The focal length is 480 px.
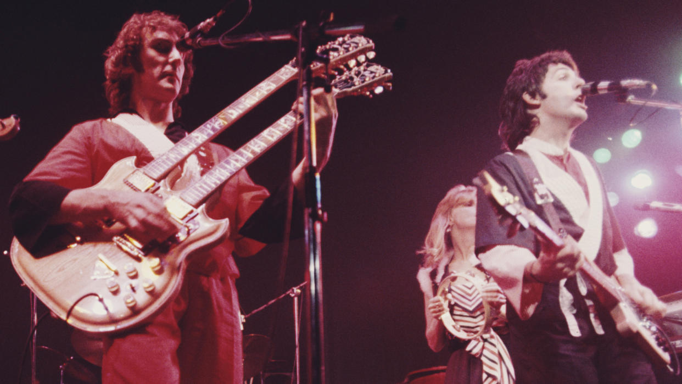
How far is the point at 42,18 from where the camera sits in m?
4.50

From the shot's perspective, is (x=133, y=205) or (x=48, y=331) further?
(x=48, y=331)

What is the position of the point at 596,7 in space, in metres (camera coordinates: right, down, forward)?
(2.57, -1.85, 4.83)

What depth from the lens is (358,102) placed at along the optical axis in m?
5.92

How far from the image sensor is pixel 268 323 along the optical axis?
19.7ft

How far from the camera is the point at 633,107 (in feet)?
16.2

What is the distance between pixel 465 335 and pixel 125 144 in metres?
2.48

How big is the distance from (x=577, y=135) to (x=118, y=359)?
4.87m

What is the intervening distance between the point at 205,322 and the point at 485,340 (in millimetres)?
2178

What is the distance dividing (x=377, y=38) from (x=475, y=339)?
3.58 metres

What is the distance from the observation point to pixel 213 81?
5.54 m

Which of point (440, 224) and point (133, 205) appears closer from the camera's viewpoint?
point (133, 205)

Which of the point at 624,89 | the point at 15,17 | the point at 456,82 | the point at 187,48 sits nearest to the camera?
the point at 187,48

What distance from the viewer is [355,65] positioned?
7.30 feet

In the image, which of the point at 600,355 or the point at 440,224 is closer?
the point at 600,355

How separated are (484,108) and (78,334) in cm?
476

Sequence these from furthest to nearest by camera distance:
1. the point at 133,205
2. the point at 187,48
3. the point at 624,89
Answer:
the point at 624,89 > the point at 187,48 > the point at 133,205

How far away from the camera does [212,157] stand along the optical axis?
2271mm

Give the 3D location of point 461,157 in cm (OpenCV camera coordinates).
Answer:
(140, -39, 555)

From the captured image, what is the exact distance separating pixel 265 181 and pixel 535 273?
14.7 ft

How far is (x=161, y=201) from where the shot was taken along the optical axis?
1.81 m

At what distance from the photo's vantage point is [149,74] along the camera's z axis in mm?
2457

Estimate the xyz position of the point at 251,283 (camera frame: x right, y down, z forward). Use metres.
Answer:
(-1.14, 1.17, 6.14)
